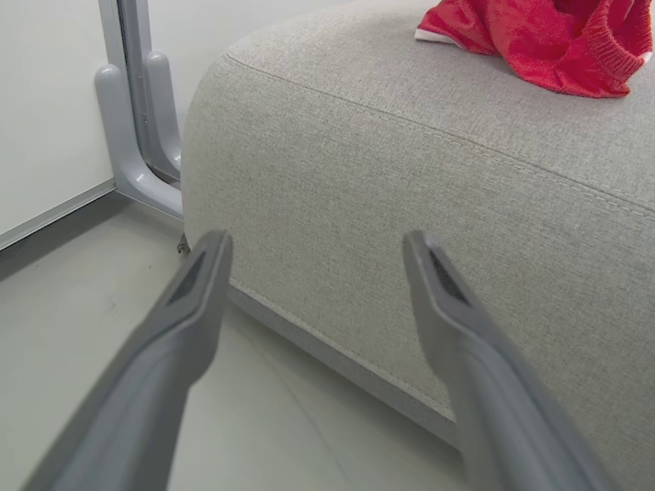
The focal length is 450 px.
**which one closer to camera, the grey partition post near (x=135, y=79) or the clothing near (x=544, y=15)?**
The clothing.

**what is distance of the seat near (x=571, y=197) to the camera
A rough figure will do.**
0.26 meters.

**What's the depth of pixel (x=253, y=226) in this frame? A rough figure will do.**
0.40 meters.

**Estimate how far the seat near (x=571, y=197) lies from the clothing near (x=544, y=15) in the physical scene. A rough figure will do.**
0.14 meters.

